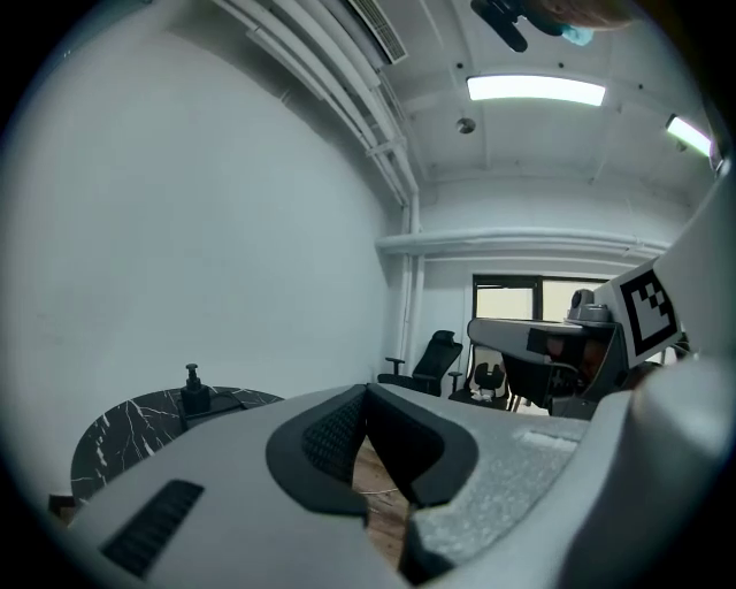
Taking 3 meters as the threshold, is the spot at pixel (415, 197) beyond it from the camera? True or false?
false

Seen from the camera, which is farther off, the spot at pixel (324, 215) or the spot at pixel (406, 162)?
spot at pixel (406, 162)

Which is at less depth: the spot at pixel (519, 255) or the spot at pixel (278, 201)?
spot at pixel (278, 201)

